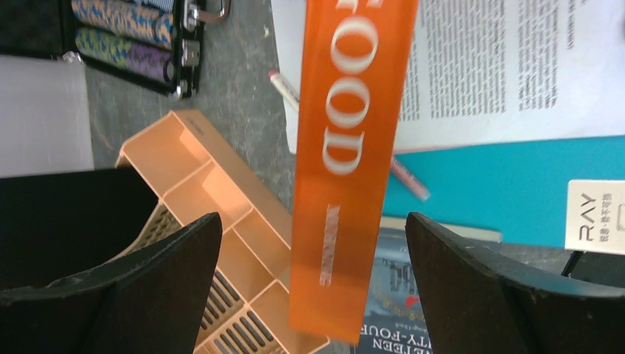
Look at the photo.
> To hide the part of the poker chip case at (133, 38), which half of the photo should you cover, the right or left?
Left
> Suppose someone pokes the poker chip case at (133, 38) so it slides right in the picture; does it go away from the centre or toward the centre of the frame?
Toward the centre
